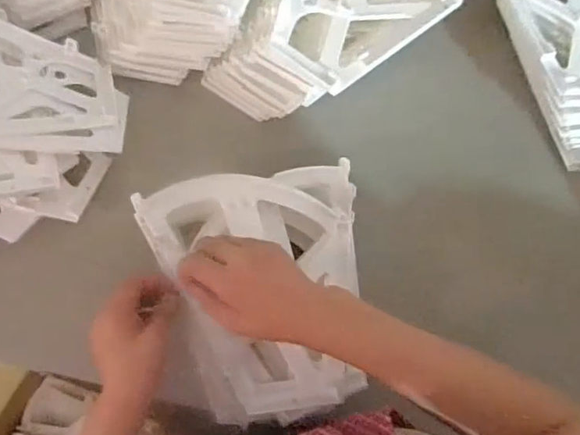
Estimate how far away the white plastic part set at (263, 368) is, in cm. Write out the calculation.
Endpoints: (245, 175), (245, 426)
Real size: about 26.9 cm
Size in the image = 426 - 175 = 251 px
Focal length: about 500 px
Distance from the camera = focal length * real size / size in the image = 500 * 26.9 / 251 = 53.6 cm
